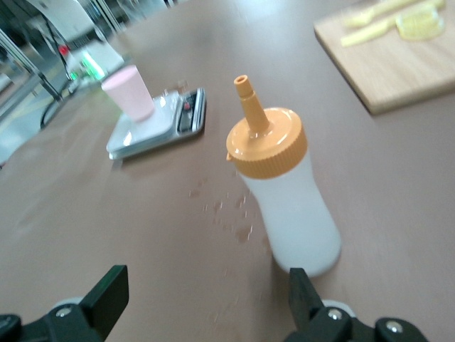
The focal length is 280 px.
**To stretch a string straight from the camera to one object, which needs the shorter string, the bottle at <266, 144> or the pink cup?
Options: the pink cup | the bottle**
the bottle

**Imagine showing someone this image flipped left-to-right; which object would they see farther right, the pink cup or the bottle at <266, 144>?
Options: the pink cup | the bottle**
the pink cup

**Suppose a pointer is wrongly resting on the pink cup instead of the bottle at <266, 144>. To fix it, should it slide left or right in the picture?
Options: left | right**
right

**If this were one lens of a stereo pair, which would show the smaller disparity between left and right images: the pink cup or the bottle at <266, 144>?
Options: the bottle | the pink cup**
the pink cup

